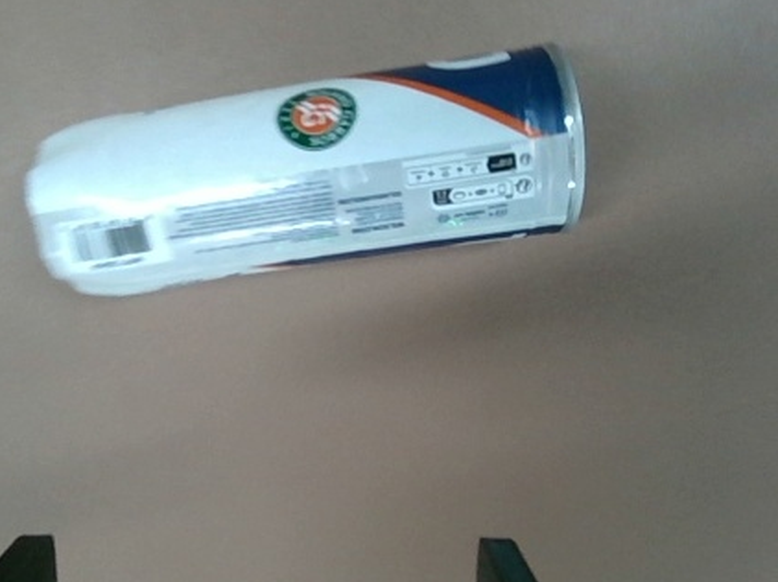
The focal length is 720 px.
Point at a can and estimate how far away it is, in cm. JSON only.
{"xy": [443, 153], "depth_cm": 25.7}
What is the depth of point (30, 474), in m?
0.38
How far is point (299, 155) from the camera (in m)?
0.26
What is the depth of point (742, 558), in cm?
36.6
